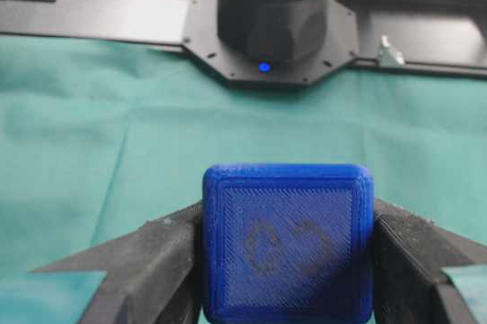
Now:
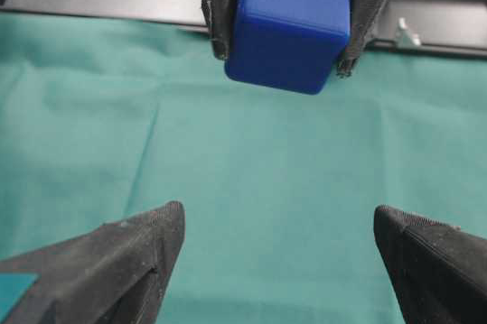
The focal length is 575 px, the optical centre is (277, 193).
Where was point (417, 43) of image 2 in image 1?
[401, 62]
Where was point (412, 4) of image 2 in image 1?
[394, 20]
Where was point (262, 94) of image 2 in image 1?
[237, 118]
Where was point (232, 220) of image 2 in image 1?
hidden
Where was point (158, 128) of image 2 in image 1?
[126, 157]
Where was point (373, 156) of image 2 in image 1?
hidden
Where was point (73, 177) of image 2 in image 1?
[33, 212]
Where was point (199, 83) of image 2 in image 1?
[170, 107]
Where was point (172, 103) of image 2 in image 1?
[141, 129]
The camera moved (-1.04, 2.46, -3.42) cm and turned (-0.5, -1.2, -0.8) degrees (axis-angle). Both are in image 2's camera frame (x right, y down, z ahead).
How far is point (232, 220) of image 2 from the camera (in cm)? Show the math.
Same point in image 1: hidden, so can't triangulate
Depth ≈ 51.4 cm
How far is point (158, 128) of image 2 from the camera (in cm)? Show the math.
Same point in image 1: (126, 157)
Lens distortion: small
Corrected for the turn = (126, 157) rotated by (0.5, 1.2, 0.8) degrees = (139, 150)
Parallax in y = 150 − 128 = 22 px
Pixels from centre = 150 − 193 = -43 px
Depth = (focal length × move down − pixels from centre × move ahead) / parallax = (575 × 2.46 − (-43) × (-3.42)) / 22 = (1414.5 − 147.06) / 22 = 1267.44 / 22 = 57.6 cm
